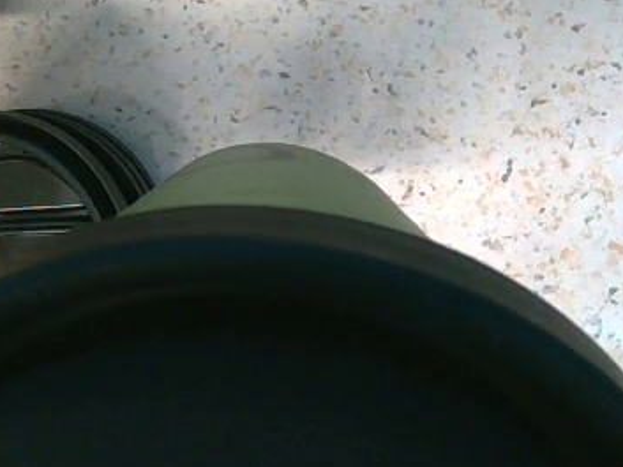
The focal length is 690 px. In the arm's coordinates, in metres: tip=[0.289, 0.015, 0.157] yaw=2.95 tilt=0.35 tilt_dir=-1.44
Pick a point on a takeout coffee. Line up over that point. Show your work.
Takeout coffee: pixel (265, 413)
Going straight down, the gripper lands at: (280, 216)
Error right in the image ≈ 0.007 m, after correcting for the viewing angle (in raw pixels, the point is left of the landing spot)
Error up in the image ≈ 0.020 m, after correcting for the viewing angle (in raw pixels, the point is below the landing spot)
Image right, in the arm's axes = (cos(yaw), sin(yaw)) = (cos(2.95), sin(2.95)) = (-0.982, 0.190)
Image up, in the arm's axes = (-sin(yaw), cos(yaw)) = (-0.190, -0.982)
Move = error right * image right + error up * image up = 0.007 * (-0.982, 0.190) + 0.020 * (-0.190, -0.982) = (-0.011, -0.018) m
Goal = tip + move = (0.289, 0.015) + (-0.011, -0.018) = (0.278, -0.003) m
Distance to move = sqrt((-0.011)^2 + (-0.018)^2) = 0.021 m
Already lined up (within 0.02 m)? 0.021 >= 0.02, so no
